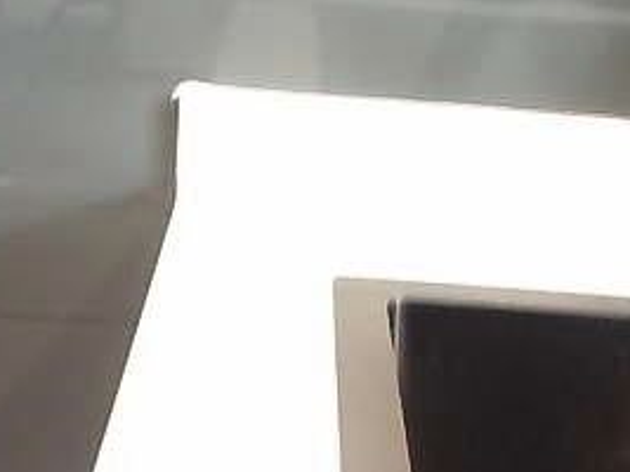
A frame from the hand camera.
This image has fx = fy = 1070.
Query: Let me know whether the spot at 548,303 is farther from the camera than 30 cm.
1) Yes
2) No
Result: 1)
Query: Which lies at a shorter distance from the camera: the spot at 543,93 or the spot at 256,303?
1) the spot at 543,93
2) the spot at 256,303
Result: 2)
Query: At what distance from the camera does the spot at 201,43 appear?
1) 125 cm
2) 60 cm
Result: 2)
Query: Compute the depth of the spot at 159,286 in camera coordinates.
1) 49 cm
2) 194 cm
3) 98 cm
Result: 1)
Query: Could you estimate how far the spot at 371,244 is from the camera?
1) 57 cm
2) 107 cm
3) 203 cm
Result: 1)
Query: How far back from the lens is the spot at 60,381?
1) 40 cm
2) 185 cm
3) 111 cm
4) 67 cm
Result: 4)
Query: Next, the distance between the spot at 371,244 and the spot at 159,286.
1) 9 cm
2) 13 cm
3) 18 cm
Result: 2)
